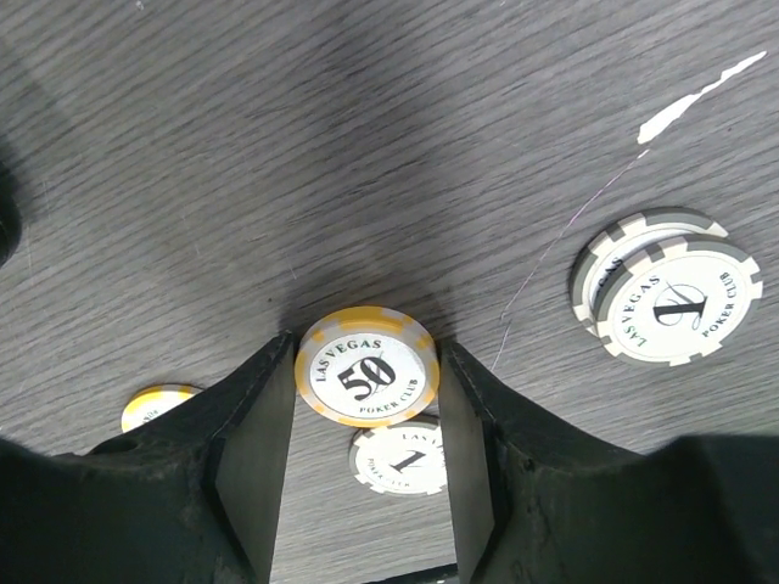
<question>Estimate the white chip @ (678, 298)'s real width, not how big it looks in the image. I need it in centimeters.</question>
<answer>3.8 centimeters or so.</answer>
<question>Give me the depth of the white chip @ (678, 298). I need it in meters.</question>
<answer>0.130 meters.</answer>
